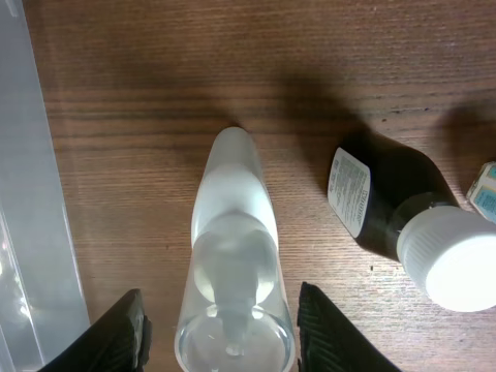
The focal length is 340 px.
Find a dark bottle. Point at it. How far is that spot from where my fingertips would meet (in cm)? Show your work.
Where the fingertips would meet: at (207, 308), depth ≈ 9.5 cm
Dark bottle: at (407, 222), depth ≈ 12.0 cm
Ahead = object depth - fingertip depth = 12.0 - 9.5 = 2.5 cm
Right of the fingertips ≈ 7.2 cm
Down from the fingertips ≈ -2.1 cm
Total distance = √(ahead² + right² + down²) = √(2.5² + 7.2² + (-2.1)²) = 7.9 cm
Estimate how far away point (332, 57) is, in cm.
18.8
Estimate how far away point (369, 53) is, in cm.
18.6
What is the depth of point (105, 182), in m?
0.22
